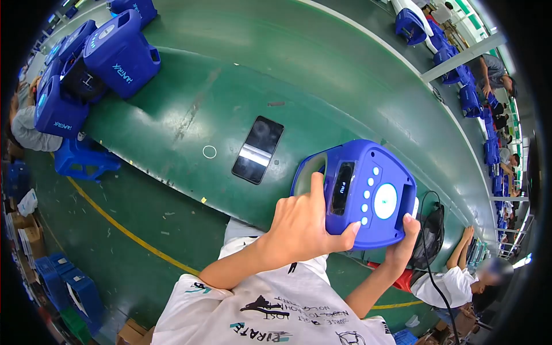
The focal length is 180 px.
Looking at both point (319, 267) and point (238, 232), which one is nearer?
point (319, 267)

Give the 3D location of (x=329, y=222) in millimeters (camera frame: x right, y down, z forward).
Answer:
(78, 62, 225)

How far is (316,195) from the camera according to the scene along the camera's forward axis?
242 mm

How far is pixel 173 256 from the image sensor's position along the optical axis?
3.717 ft

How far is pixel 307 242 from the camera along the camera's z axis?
223 millimetres

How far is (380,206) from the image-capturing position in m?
0.22

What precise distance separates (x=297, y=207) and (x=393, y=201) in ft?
0.51

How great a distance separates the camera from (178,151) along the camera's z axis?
0.42 metres

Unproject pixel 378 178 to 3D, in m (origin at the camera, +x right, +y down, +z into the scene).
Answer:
(0.150, 0.004, 0.217)

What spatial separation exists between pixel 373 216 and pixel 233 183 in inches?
12.75

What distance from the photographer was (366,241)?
8.41 inches

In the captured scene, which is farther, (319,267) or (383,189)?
(319,267)

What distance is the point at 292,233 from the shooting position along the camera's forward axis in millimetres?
233

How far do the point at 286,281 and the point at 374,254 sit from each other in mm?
317

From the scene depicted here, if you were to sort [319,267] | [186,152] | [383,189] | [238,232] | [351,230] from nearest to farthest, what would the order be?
[351,230]
[383,189]
[186,152]
[319,267]
[238,232]

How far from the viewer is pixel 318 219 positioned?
228 mm

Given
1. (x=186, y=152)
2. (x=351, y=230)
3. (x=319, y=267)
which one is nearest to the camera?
(x=351, y=230)

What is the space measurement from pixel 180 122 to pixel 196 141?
8.1cm

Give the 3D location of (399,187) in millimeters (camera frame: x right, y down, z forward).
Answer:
(203, 18, 228)

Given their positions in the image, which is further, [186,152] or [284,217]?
[186,152]

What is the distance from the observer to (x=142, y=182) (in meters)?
1.07

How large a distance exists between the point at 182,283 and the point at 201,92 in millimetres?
485

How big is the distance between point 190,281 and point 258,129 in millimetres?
393
